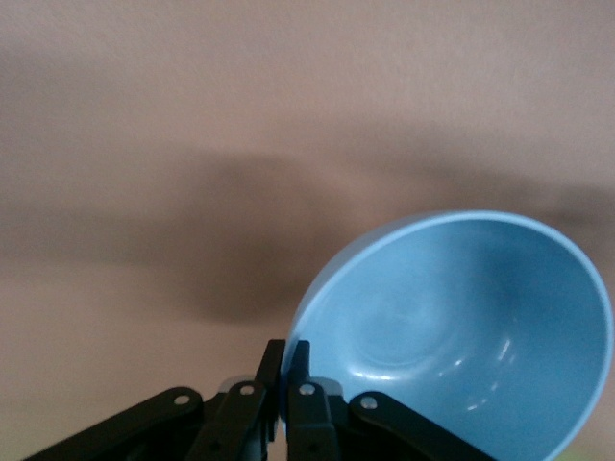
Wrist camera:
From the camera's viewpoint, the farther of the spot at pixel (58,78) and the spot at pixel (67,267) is the spot at pixel (67,267).
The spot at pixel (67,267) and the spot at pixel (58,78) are 13.0 centimeters apart.
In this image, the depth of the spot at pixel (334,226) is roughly 28.8 centimeters.
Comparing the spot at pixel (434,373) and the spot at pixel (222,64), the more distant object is the spot at pixel (222,64).
